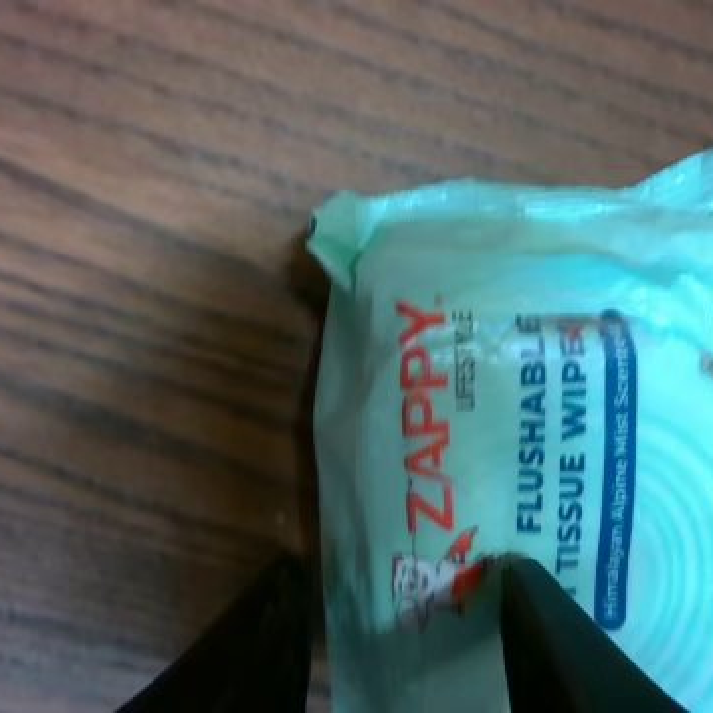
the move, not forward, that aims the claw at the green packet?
right by 2 cm, up by 3 cm

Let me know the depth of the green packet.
9 cm

